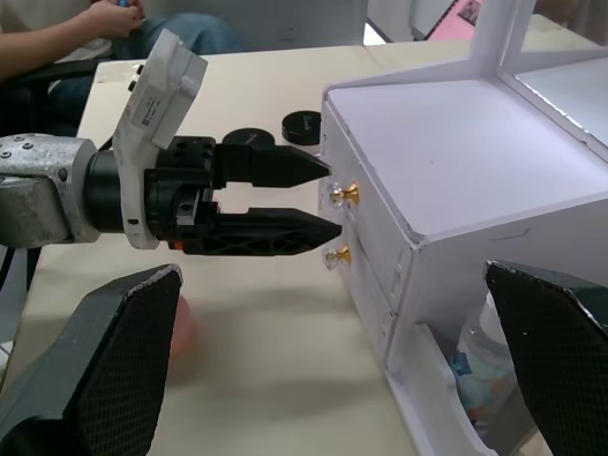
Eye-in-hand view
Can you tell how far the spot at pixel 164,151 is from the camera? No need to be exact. 0.26 meters
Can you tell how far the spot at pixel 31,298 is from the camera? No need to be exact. 0.35 meters
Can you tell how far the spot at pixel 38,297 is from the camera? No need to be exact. 0.35 meters
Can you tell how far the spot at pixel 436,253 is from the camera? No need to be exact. 0.23 meters
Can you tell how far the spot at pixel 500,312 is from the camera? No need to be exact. 0.10 meters
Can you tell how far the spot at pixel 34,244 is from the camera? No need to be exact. 0.27 meters
